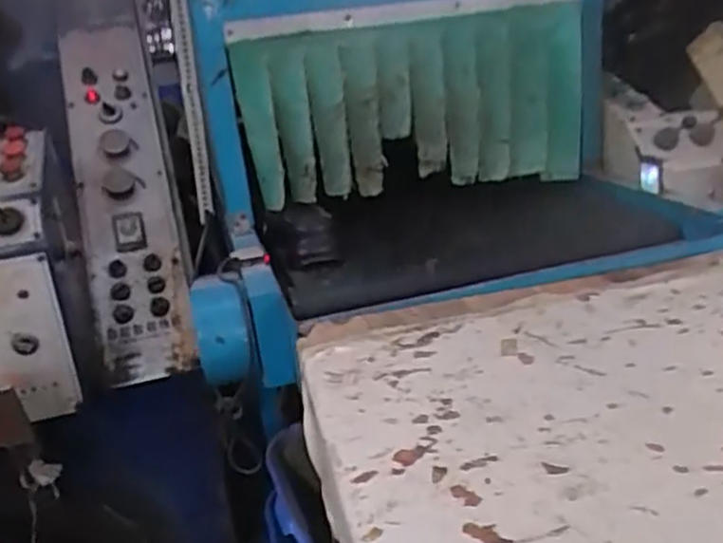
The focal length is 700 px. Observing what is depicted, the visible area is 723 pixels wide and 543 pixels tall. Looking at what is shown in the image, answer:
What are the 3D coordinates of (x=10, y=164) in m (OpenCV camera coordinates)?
(-0.579, -0.176, 1.155)

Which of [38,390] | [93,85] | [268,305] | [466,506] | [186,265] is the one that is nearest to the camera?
[466,506]

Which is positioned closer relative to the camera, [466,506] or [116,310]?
[466,506]

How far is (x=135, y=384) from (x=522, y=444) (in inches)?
35.31

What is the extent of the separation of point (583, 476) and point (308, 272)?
0.614 meters

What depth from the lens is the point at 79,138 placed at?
5.311 ft

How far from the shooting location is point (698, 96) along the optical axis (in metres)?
1.374

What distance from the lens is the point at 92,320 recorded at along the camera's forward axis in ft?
4.289

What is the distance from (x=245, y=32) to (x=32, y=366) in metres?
0.669

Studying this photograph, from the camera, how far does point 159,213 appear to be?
4.806 feet

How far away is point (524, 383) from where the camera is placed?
0.637 metres

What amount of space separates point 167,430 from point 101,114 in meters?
0.754

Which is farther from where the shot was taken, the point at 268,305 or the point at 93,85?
the point at 93,85

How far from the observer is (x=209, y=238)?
136.9cm

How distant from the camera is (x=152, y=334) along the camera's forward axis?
130.2 cm

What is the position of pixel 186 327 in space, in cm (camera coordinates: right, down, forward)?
(-33.1, 10.5, 132.0)

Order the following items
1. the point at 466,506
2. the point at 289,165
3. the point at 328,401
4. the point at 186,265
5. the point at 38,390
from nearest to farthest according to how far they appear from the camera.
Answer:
1. the point at 466,506
2. the point at 328,401
3. the point at 38,390
4. the point at 289,165
5. the point at 186,265

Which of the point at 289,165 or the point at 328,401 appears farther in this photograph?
the point at 289,165

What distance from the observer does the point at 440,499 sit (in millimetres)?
495

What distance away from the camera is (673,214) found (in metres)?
1.132

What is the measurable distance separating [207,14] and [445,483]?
0.947m

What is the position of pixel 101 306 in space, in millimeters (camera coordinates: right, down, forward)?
(-488, 65, 1316)

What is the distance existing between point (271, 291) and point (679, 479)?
553mm
